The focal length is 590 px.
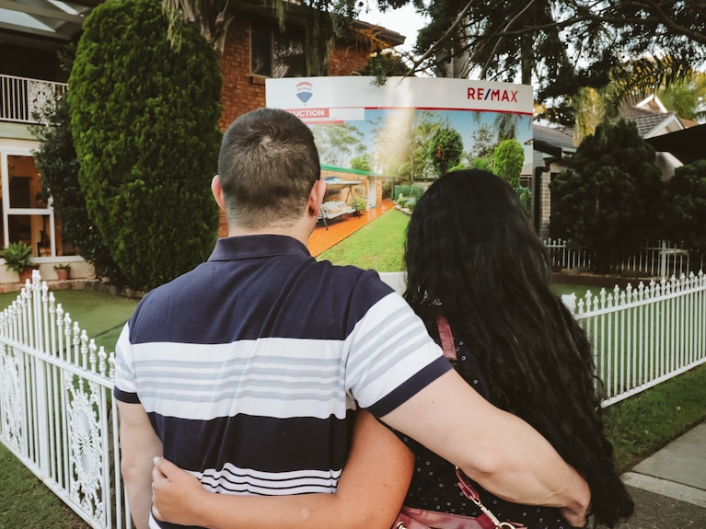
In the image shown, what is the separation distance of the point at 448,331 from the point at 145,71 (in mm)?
9604

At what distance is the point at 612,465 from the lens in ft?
4.95

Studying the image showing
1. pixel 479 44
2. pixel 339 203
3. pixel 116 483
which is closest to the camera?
pixel 116 483

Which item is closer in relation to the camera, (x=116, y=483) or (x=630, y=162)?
(x=116, y=483)

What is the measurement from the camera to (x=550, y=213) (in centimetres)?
1517

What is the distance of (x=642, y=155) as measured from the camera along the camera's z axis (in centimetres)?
1349

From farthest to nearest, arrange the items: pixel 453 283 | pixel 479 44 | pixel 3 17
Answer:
pixel 3 17
pixel 479 44
pixel 453 283

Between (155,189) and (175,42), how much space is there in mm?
2463

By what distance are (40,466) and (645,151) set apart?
13.5 metres

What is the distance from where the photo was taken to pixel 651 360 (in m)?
6.30

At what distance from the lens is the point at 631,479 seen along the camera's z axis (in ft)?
13.2

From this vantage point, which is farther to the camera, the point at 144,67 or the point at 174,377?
the point at 144,67

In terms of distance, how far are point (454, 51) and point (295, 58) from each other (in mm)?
8557

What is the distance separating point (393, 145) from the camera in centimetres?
403

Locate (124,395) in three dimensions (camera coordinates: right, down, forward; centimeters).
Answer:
(-53, 31, 136)

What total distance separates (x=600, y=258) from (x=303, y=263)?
1431cm

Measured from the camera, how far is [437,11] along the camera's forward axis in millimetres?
6354

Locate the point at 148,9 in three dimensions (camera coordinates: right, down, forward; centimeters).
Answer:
(-339, -422, 964)

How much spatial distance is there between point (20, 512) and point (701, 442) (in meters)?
4.95

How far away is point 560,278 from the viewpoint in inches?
562

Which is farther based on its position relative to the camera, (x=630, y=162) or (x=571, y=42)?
(x=630, y=162)

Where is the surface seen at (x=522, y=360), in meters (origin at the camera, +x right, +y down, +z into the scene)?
(0.39, 0.22, 1.37)

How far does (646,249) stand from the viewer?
13.9 metres
